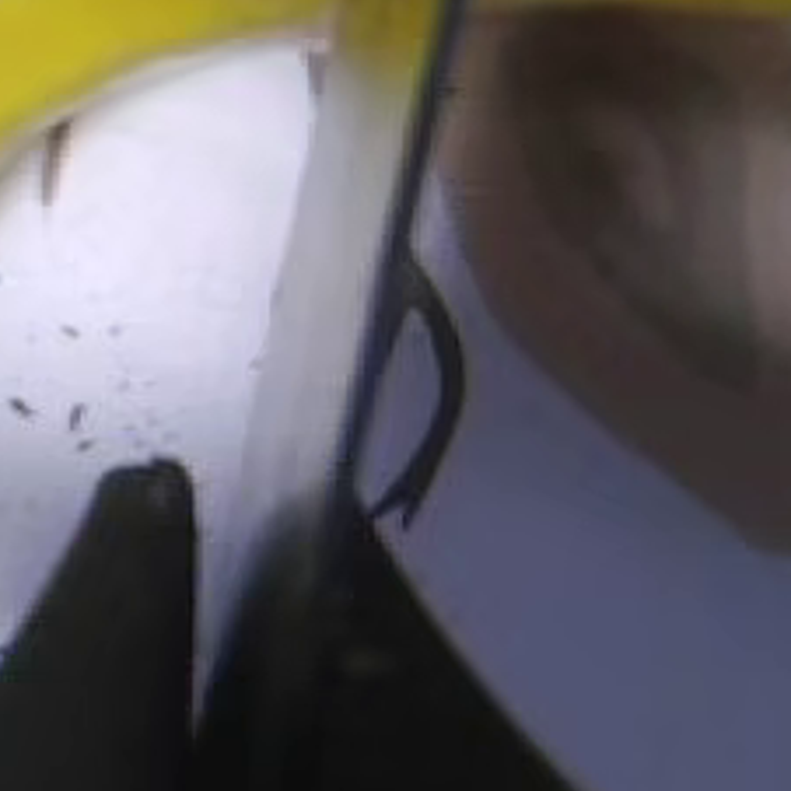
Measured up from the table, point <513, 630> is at 0.0 cm.
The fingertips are 6.1 cm off the table.
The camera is 17.6 cm above the table.
